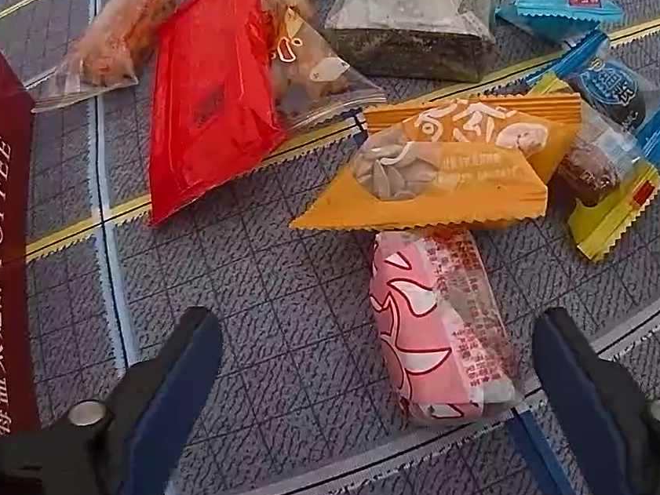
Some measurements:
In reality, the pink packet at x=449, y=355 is 2.9 cm wide.
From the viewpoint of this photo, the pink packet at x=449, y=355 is 10.4 cm away.
